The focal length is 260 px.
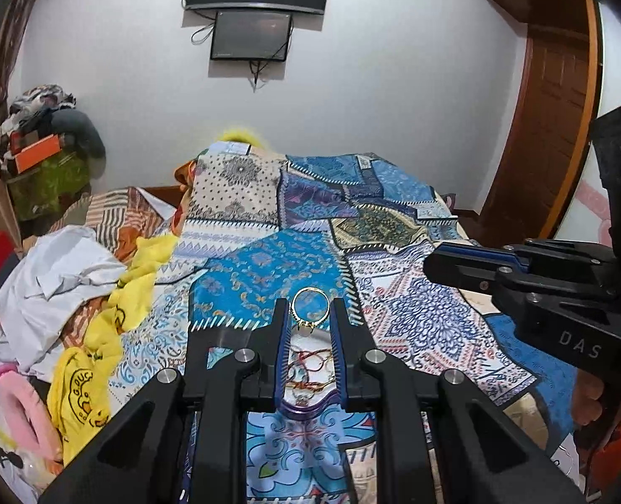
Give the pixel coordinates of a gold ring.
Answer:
(310,305)

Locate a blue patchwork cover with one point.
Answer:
(269, 266)

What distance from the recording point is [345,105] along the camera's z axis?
1.338m

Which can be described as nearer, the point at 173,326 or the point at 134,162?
the point at 173,326

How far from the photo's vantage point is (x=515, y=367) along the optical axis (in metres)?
0.211

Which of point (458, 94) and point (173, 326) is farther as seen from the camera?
point (458, 94)

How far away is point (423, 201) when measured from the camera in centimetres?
77.3

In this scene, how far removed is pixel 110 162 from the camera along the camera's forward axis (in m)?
1.173

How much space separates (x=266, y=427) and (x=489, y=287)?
0.218 metres

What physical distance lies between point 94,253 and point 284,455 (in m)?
0.727

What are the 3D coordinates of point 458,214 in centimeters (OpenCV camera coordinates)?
(137.2, -34.1, 208.8)

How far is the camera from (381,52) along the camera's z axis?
1143 mm

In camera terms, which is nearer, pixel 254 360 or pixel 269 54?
pixel 254 360

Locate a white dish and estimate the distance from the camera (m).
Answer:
[307, 408], 0.199 m

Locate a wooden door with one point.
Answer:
(550, 110)

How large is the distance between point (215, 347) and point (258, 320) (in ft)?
0.206

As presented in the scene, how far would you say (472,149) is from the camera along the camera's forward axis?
1.681m

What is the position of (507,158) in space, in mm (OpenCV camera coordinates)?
(1668, -771, 1602)

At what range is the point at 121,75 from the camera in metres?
0.884

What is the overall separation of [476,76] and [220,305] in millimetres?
2154

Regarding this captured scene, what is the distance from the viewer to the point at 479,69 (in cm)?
124.5
